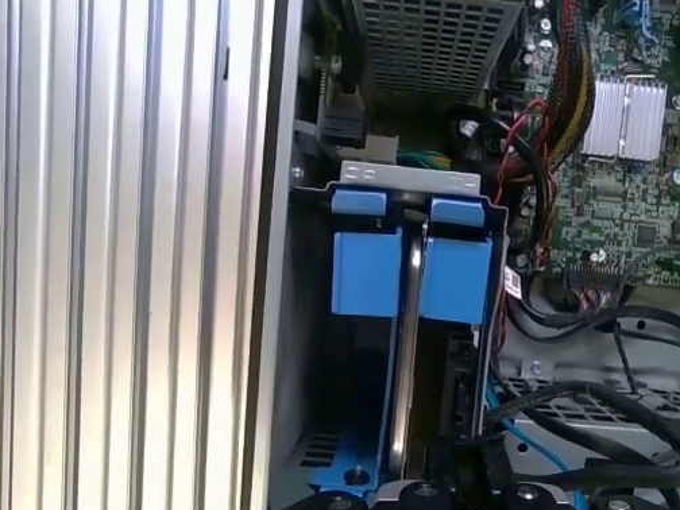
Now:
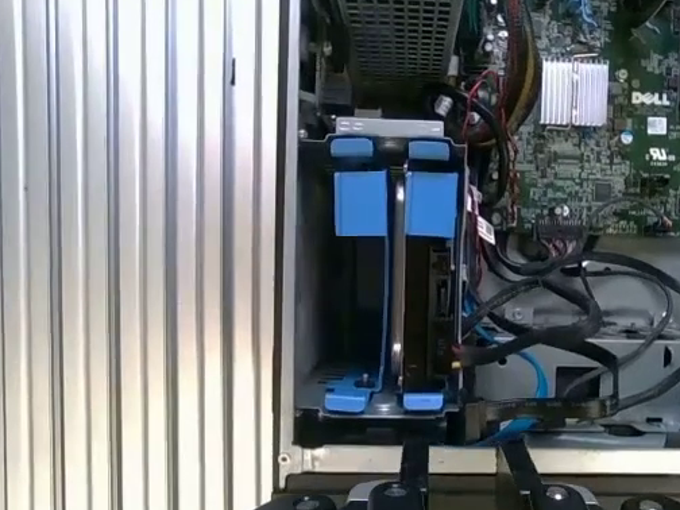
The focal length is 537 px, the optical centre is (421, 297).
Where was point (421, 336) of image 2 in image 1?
[429, 434]
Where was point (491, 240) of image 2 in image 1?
[517, 294]
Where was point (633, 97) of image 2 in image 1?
out of view
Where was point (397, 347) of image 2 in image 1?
[398, 447]
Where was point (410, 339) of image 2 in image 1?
[415, 437]
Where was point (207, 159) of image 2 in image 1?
[190, 166]
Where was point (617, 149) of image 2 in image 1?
[666, 188]
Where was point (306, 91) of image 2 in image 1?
[305, 120]
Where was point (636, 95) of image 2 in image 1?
out of view
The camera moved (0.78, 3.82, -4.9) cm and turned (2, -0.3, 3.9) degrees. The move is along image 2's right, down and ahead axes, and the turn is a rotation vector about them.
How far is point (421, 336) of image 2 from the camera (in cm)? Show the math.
Match in image 1: (429, 434)
Lens distortion: small
Without the rotation = (429, 434) rotated by (-2, 0.3, -3.9) degrees = (442, 453)
Disparity in y = 453 - 336 = 117 px
Pixels from centre = 453 - 297 = 156 px
Depth = (focal length · move down - pixels from centre · move ahead) / disparity = (537 · 3.82 - 156 · (-4.9)) / 117 = (2051.34 - (-764.4)) / 117 = 2815.74 / 117 = 24.1 cm
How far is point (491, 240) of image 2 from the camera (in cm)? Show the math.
Match in image 1: (517, 294)
Lens distortion: small
Without the rotation = (517, 294) rotated by (-2, 0.3, -3.9) degrees = (520, 306)
Disparity in y = 306 - 240 = 66 px
Pixels from centre = 306 - 297 = 9 px
Depth = (focal length · move down - pixels from centre · move ahead) / disparity = (537 · 3.82 - 9 · (-4.9)) / 66 = (2051.34 - (-44.1)) / 66 = 2095.44 / 66 = 31.7 cm
